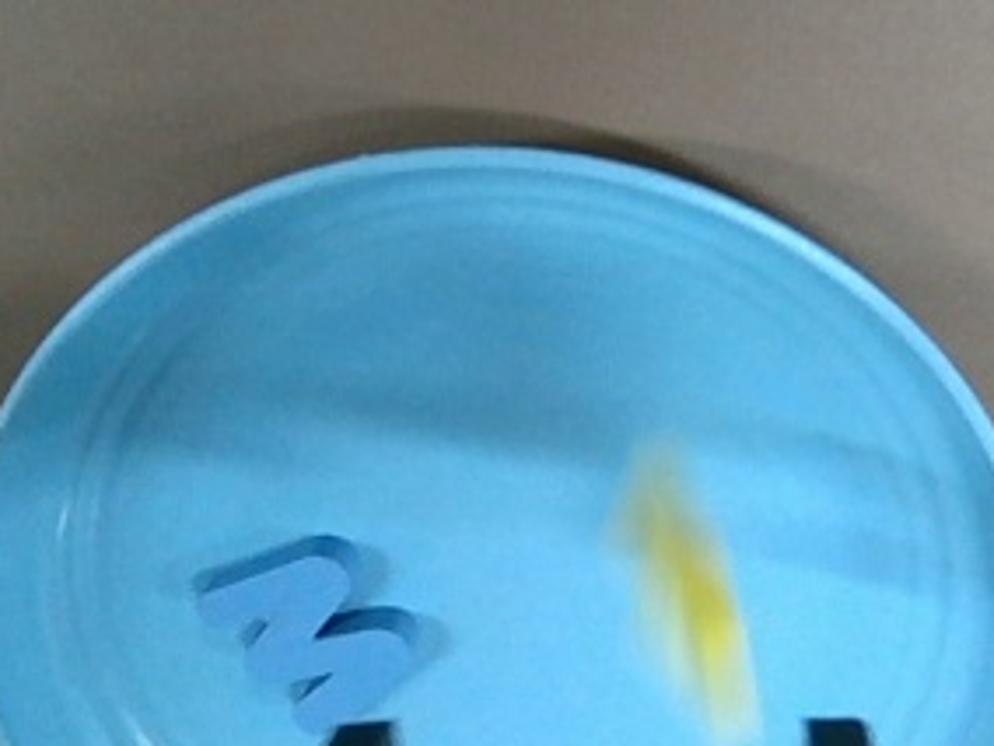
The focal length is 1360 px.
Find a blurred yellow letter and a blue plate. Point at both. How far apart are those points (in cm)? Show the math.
Blurred yellow letter: pixel (691, 597), depth ≈ 26.5 cm
Blue plate: pixel (512, 320), depth ≈ 24.4 cm
Difference in the image plane ≈ 6.3 cm
Depth difference = 26.5 - 24.4 = 2.1 cm
Straight-line distance = √(difference in the image plane² + depth difference²) = √(6.3² + 2.1²) = 6.6 cm
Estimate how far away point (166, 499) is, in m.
0.255
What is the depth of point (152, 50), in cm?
23.2
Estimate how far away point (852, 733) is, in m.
0.152
